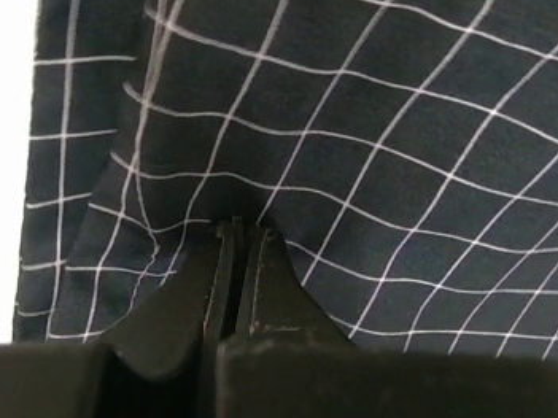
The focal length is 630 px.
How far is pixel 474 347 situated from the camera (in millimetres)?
201

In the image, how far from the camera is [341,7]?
126 mm

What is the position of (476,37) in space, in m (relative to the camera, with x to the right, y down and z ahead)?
(0.043, -0.037, 0.134)

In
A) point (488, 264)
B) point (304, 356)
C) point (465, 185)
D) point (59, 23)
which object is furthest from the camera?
point (488, 264)

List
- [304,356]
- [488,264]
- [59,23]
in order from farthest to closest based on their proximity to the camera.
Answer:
[488,264], [59,23], [304,356]

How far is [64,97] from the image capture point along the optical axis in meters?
0.125

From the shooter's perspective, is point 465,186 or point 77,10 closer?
point 77,10

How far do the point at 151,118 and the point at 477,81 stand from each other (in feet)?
0.241

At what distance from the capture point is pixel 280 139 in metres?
0.142

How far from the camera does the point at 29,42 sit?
115mm

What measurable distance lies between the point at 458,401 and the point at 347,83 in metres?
0.111

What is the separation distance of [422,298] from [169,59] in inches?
4.02

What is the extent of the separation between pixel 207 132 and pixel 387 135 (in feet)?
0.139

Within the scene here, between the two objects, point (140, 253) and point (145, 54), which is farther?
point (140, 253)

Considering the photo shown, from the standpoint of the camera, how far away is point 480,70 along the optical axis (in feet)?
0.458

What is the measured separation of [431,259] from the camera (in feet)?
0.569

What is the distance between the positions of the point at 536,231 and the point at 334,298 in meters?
0.059

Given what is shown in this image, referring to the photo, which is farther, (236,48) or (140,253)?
(140,253)

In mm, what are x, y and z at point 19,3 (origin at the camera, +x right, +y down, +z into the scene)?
(-47, -37, 109)

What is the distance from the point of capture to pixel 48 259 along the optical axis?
0.489 feet

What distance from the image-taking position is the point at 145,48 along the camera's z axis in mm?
124

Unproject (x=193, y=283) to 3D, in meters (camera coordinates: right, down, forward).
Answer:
(-0.014, 0.012, 0.105)
